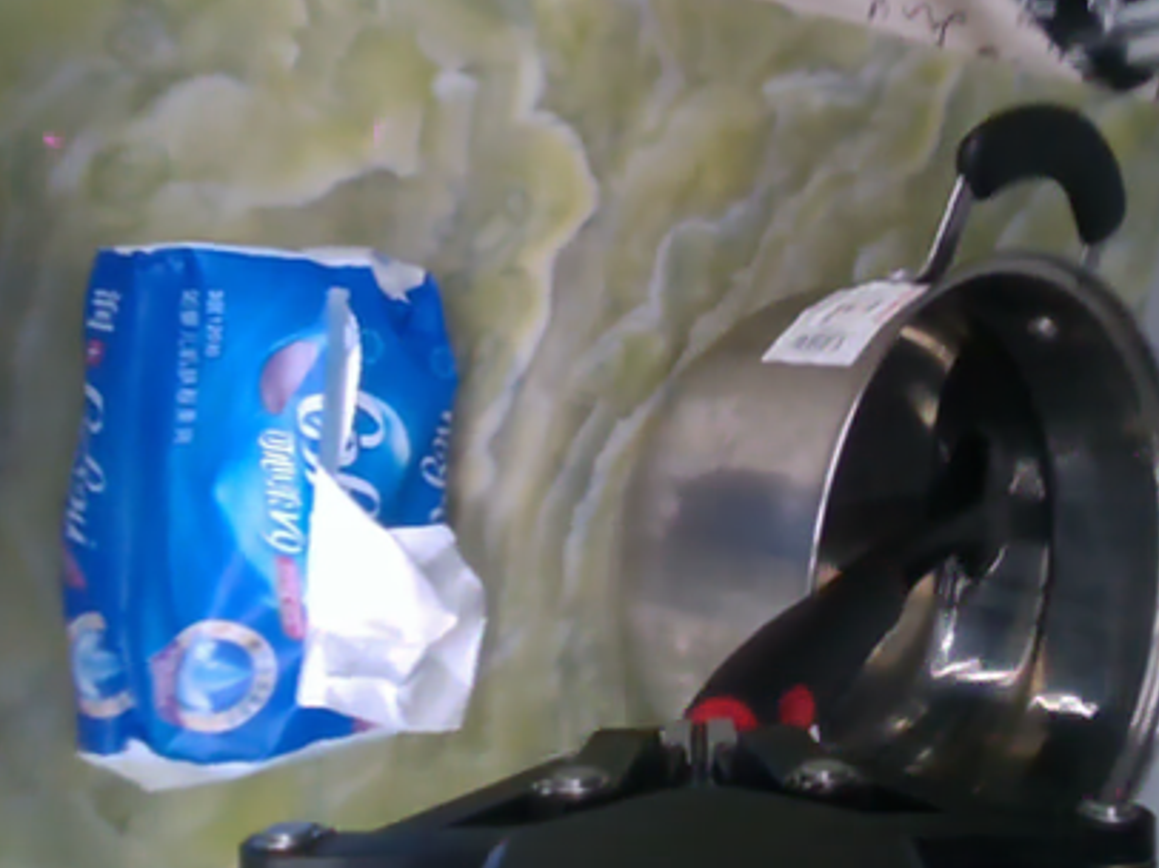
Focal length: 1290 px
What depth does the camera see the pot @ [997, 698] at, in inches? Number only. 22.1
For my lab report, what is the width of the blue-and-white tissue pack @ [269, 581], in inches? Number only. 4.3
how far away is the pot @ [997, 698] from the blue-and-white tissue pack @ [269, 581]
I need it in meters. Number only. 0.329
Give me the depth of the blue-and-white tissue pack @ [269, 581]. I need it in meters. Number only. 0.358
